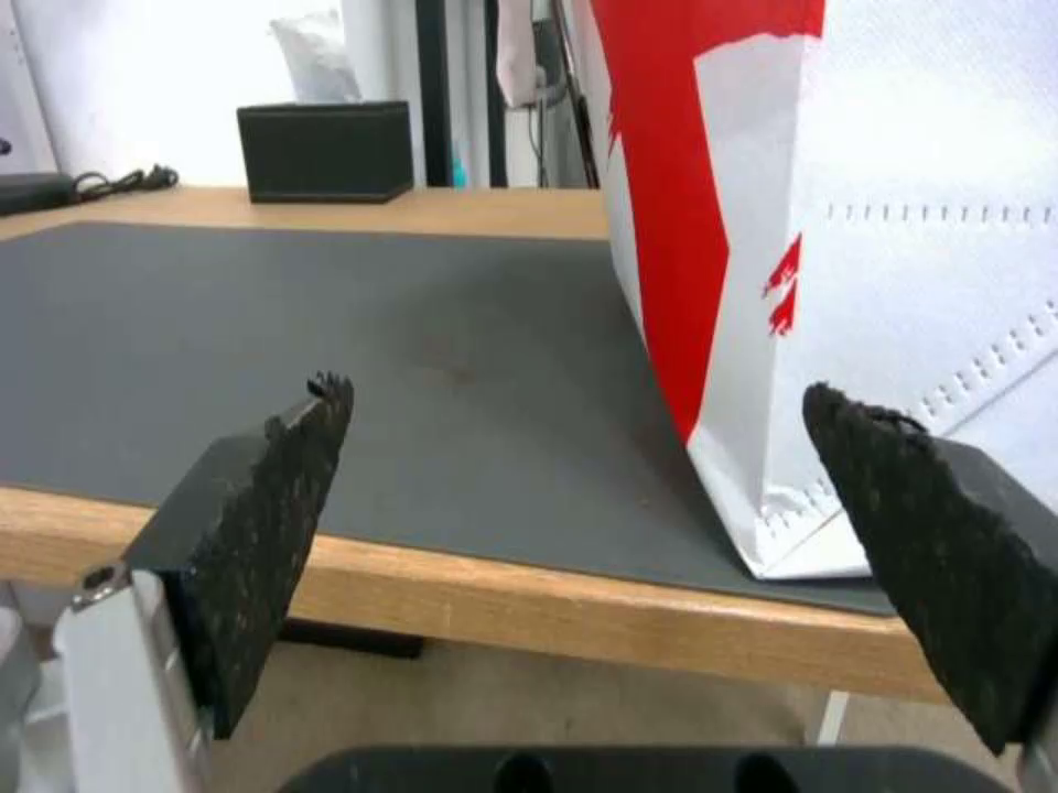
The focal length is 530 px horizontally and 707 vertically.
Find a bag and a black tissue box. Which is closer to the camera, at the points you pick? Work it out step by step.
Bag: at (828, 174), depth: about 16.3 cm
Black tissue box: at (306, 152), depth: about 71.3 cm
Depths: 16.3 < 71.3
Closer: bag
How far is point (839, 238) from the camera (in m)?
0.168
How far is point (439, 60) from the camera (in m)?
0.898
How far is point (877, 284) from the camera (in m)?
0.171
